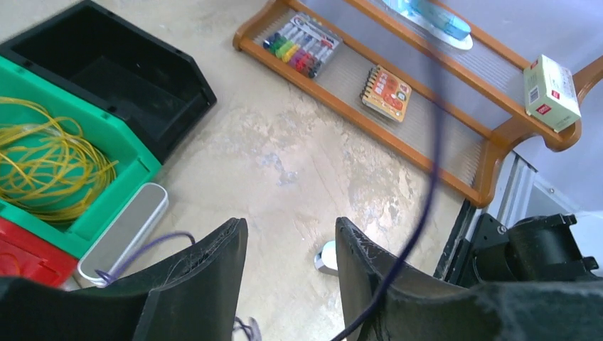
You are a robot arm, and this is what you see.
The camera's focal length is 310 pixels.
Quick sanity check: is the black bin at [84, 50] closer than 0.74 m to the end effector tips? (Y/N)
Y
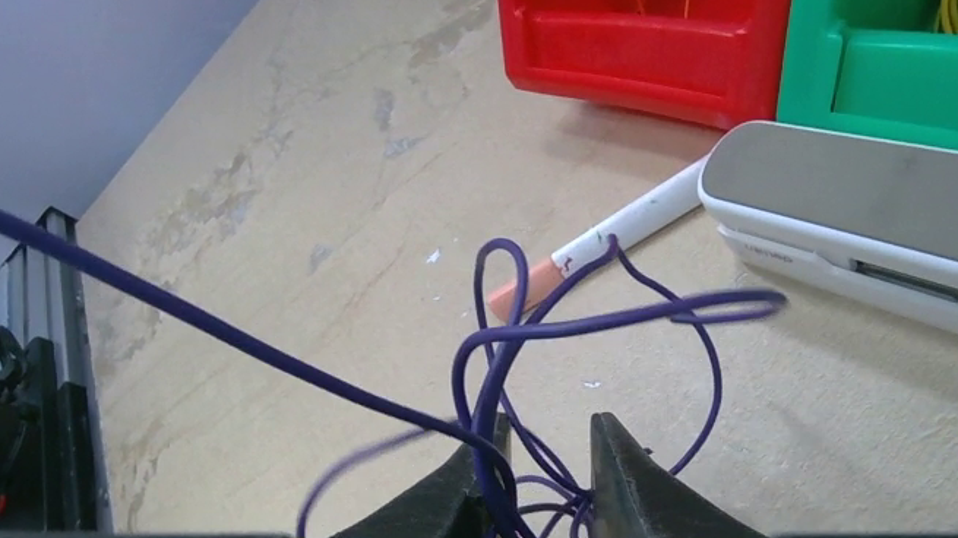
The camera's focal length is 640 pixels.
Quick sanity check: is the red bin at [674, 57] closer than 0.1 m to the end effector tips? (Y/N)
N
